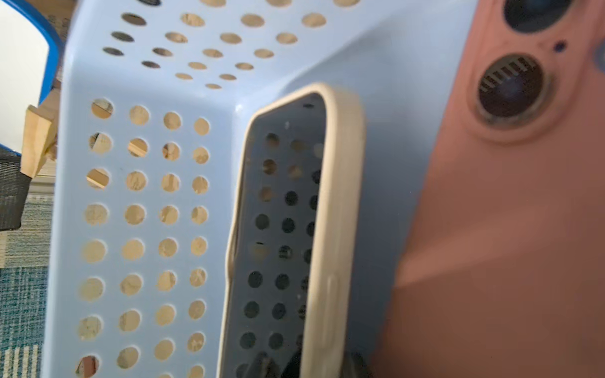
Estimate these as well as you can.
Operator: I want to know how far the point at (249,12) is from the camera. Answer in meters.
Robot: 0.113 meters.
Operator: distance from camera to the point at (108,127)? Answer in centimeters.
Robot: 15.6 centimeters.
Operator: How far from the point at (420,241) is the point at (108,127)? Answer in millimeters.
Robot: 143 millimeters.
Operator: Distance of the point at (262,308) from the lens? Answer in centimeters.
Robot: 12.7 centimeters.
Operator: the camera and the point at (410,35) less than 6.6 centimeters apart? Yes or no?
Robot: No.
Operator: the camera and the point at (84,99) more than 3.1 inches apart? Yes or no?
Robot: Yes.
